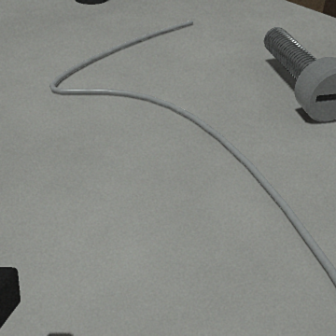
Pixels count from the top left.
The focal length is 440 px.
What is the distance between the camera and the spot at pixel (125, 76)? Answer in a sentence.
The spot at pixel (125, 76) is at a depth of 25.7 centimetres.
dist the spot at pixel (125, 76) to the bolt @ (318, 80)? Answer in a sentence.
The bolt @ (318, 80) lies at a distance from the spot at pixel (125, 76) of about 11.2 centimetres.
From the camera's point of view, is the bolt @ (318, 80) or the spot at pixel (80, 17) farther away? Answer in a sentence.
Of the spot at pixel (80, 17) and the bolt @ (318, 80), the one farther from the camera is the spot at pixel (80, 17).
